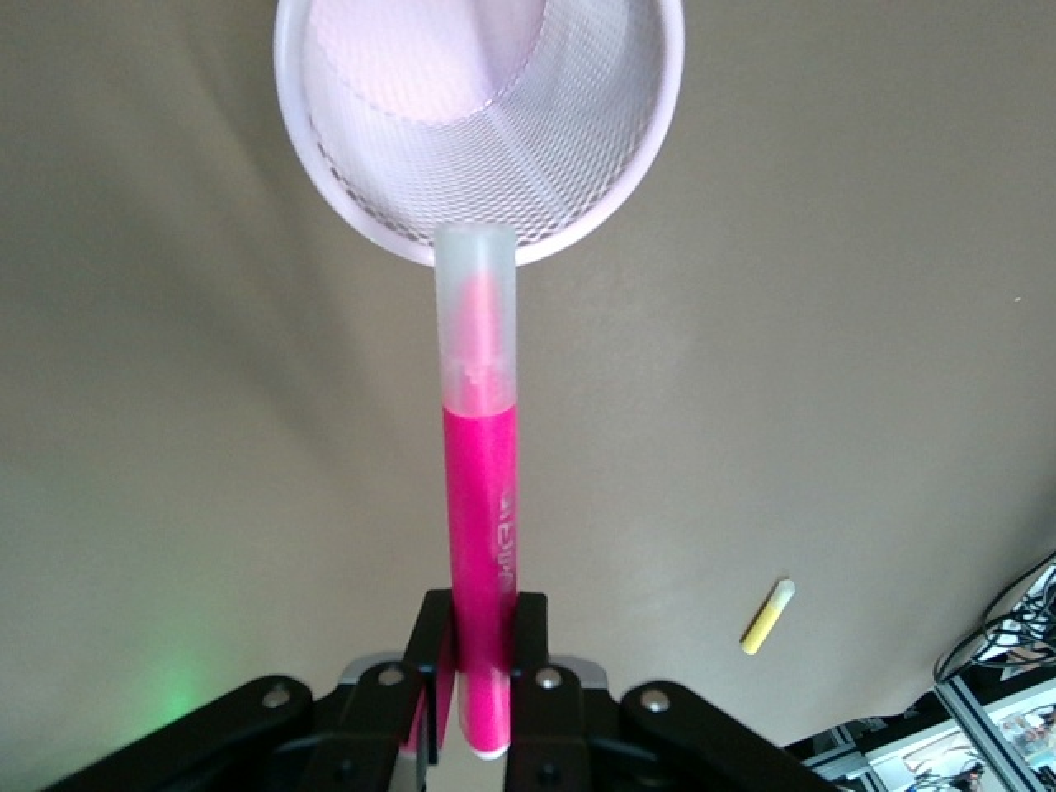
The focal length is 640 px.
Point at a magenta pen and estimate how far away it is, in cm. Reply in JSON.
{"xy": [474, 254], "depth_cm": 11.7}
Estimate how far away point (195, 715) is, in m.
0.106
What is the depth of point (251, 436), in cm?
30.8
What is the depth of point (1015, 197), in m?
0.350
